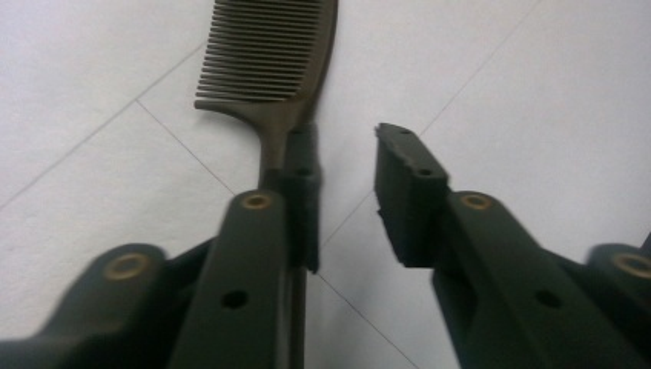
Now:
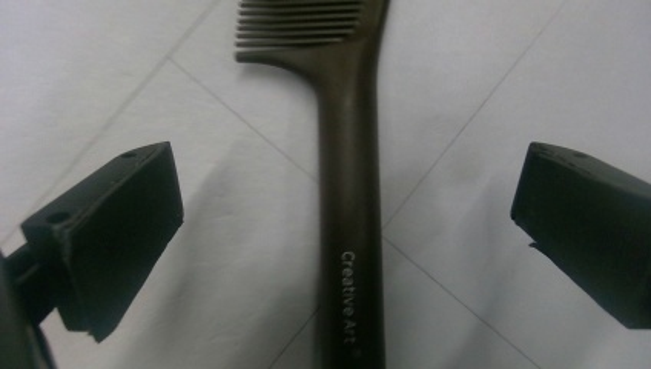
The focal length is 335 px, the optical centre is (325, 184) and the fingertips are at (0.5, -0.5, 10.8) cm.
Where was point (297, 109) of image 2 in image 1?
[243, 152]
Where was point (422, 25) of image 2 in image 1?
[353, 94]
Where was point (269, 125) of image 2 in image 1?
[218, 163]
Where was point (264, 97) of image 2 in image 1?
[217, 140]
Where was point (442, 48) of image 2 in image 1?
[368, 113]
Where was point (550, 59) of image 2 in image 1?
[451, 129]
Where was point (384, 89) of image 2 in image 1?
[318, 142]
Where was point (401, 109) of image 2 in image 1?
[331, 159]
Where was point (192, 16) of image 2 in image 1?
[162, 68]
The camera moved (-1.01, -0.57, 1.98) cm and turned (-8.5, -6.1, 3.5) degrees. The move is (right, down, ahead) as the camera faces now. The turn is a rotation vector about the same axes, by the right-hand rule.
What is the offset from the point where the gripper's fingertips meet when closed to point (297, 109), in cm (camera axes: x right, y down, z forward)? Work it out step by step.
Match in image 1: (243, 152)
Lens distortion: small
With the camera's turn undone = (243, 152) rotated by (8.5, 6.1, -3.5) degrees = (275, 106)
Parallax in x = 275 - 297 = -22 px
Pixels from centre = 275 - 325 = -50 px
Depth = (focal length · move right - pixels from centre · move ahead) / parallax = (335 · (-1.01) - (-50) · 1.98) / (-22) = (-338.35 - (-99)) / (-22) = -239.35 / (-22) = 10.9 cm
Right of the camera = (x - centre x) · depth / focal length = (297 - 325) · 10.9 / 335 = -0.9 cm
Down from the camera = (y - centre y) · depth / focal length = (109 - 184) · 10.9 / 335 = -2.4 cm
From the fingertips = (right, down, depth) - fingertips = (-0.9, -2.4, 10.9) - (0.5, -0.5, 10.8) = (-1.4, -1.9, 0.1) cm
Between the fingers? no
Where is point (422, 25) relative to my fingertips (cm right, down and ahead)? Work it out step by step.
Match in image 1: (353, 94)
Lens distortion: small
With the camera's turn undone = (353, 94) rotated by (8.5, 6.1, -3.5) degrees = (384, 33)
Parallax in x = 384 - 422 = -38 px
Pixels from centre = 384 - 325 = 59 px
Depth = (focal length · move right - pixels from centre · move ahead) / parallax = (335 · (-1.01) - 59 · 1.98) / (-38) = (-338.35 - 116.82) / (-38) = -455.17 / (-38) = 12.0 cm
Right of the camera = (x - centre x) · depth / focal length = (422 - 325) · 12.0 / 335 = 3.5 cm
Down from the camera = (y - centre y) · depth / focal length = (25 - 184) · 12.0 / 335 = -5.7 cm
From the fingertips = (right, down, depth) - fingertips = (3.5, -5.7, 12.0) - (0.5, -0.5, 10.8) = (3.0, -5.2, 1.2) cm
Between the fingers? no
